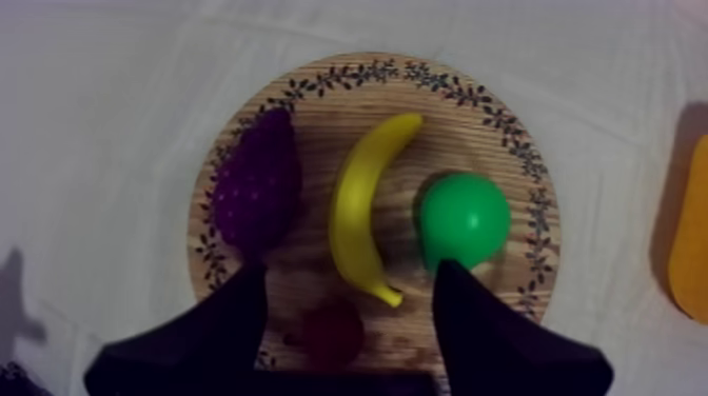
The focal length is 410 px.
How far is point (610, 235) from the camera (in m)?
0.321
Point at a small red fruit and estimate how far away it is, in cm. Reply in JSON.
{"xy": [332, 331], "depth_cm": 28.4}
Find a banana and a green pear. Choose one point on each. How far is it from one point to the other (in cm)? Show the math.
Banana: pixel (364, 211), depth ≈ 29.3 cm
Green pear: pixel (465, 215), depth ≈ 26.7 cm
Offset in the image plane ≈ 6.7 cm
Depth offset = 29.3 - 26.7 = 2.6 cm
Straight-line distance = √(offset in the image plane² + depth offset²) = √(6.7² + 2.6²) = 7.2 cm
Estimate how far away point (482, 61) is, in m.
0.337
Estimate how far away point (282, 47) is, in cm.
34.1
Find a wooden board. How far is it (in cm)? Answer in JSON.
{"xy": [358, 72], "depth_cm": 32.7}
